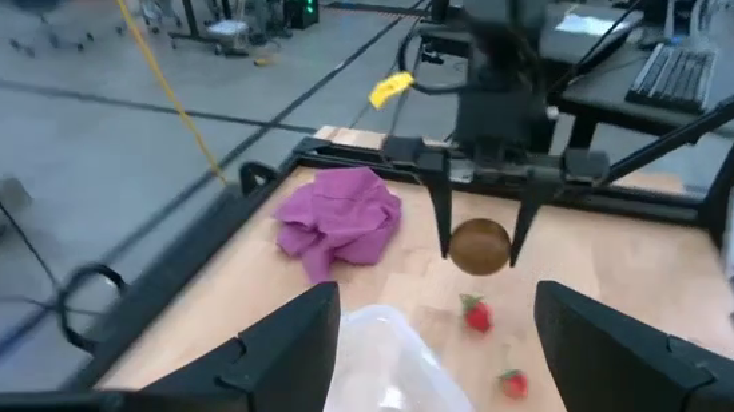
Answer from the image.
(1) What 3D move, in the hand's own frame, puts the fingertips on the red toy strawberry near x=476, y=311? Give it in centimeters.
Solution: 7.9 centimeters right, 21.9 centimeters down, 36.5 centimeters forward.
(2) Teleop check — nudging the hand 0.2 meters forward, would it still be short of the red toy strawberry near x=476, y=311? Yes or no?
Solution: Yes.
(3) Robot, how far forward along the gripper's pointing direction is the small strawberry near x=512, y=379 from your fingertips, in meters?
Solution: 0.283 meters.
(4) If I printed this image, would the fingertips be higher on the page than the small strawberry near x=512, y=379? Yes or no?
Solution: Yes.
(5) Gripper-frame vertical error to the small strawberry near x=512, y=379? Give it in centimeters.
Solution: 25.4 centimeters down.
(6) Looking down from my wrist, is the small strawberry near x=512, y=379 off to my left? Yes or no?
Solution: No.
